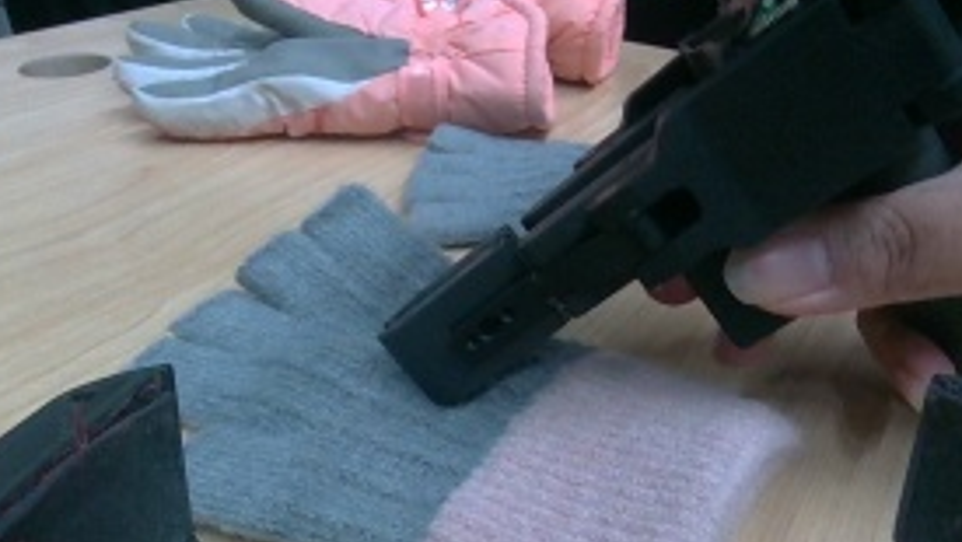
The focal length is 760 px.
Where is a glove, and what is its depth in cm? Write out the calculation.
Position in the image: (351, 68)
Edge pixels: (123, 58), (543, 49)
Apparent size = √((543 − 123)² + (58 − 49)²) = 420 px
Actual size ≈ 19.8 cm
Depth = focal length × actual size ÷ apparent size = 760 × 19.8 ÷ 420 = 35.8 cm
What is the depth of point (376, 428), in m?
0.18
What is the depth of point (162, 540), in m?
0.09
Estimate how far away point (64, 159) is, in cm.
32.7
